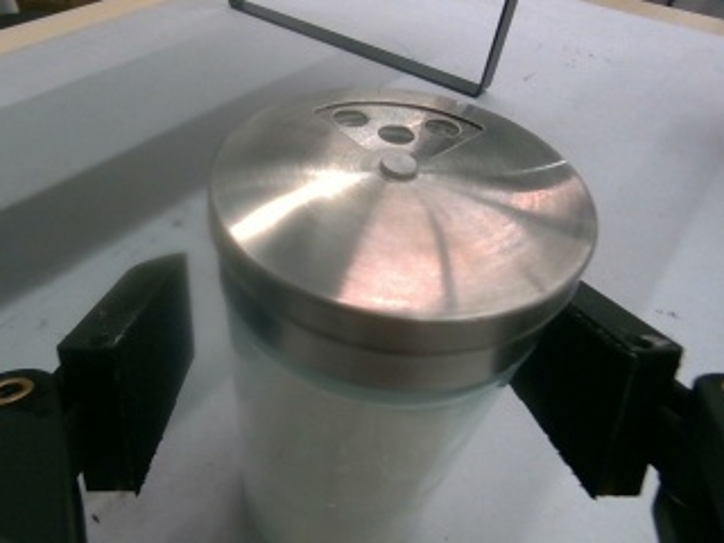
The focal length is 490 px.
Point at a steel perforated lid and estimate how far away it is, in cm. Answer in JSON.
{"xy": [406, 218], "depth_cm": 5.7}
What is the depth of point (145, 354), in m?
0.078
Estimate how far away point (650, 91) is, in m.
0.305
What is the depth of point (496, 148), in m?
0.066
